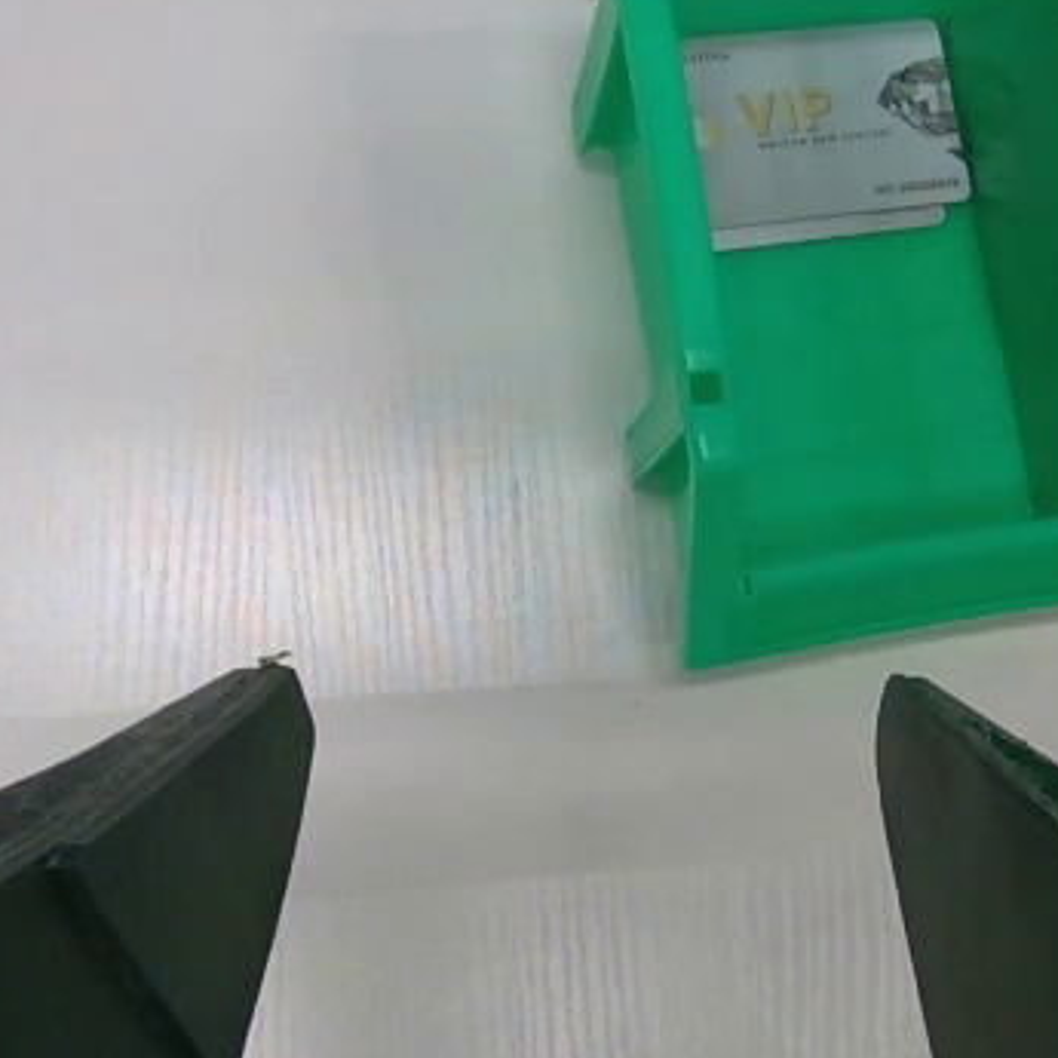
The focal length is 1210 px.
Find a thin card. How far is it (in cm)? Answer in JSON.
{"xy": [826, 124], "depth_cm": 32.7}
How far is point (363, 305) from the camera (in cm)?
31.0
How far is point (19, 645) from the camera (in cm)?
28.8
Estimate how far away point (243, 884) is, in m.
0.124
